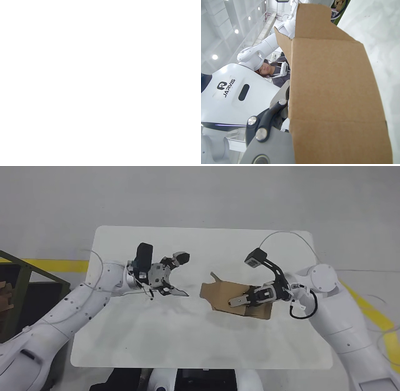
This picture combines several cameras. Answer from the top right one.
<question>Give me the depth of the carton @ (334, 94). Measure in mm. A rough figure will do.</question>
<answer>61</answer>
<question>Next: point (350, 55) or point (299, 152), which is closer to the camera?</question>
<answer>point (299, 152)</answer>
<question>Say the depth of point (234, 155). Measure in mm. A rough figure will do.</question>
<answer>3716</answer>
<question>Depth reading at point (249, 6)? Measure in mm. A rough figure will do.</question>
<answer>4105</answer>
